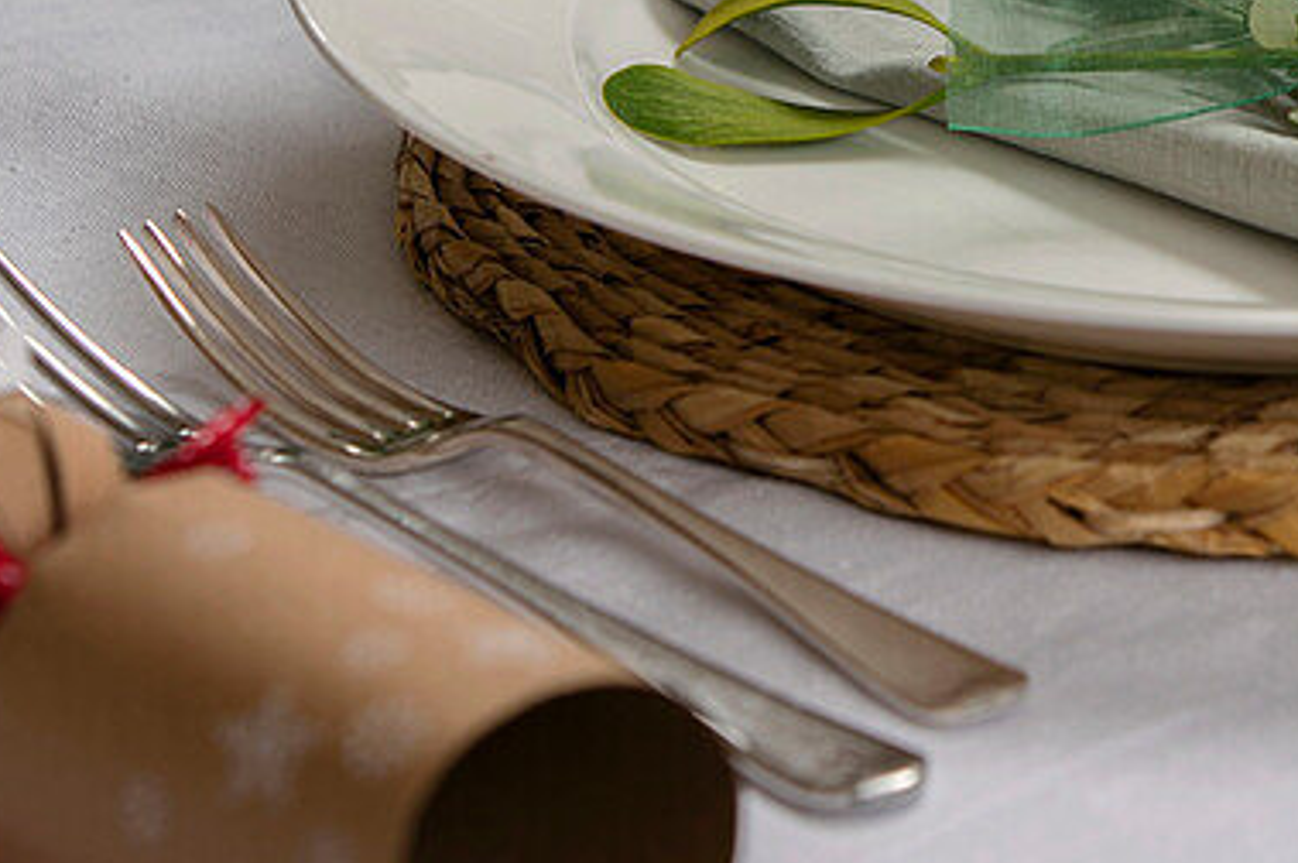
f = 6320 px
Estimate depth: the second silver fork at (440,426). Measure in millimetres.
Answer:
797 millimetres.
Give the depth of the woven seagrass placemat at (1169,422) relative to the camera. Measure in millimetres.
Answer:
793 millimetres.
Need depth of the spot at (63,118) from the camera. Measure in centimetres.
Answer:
88.4 centimetres.
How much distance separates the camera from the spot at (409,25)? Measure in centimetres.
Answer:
82.6 centimetres.
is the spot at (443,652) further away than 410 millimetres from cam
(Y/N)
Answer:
Y.
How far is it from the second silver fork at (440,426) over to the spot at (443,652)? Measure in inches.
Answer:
3.8 inches.
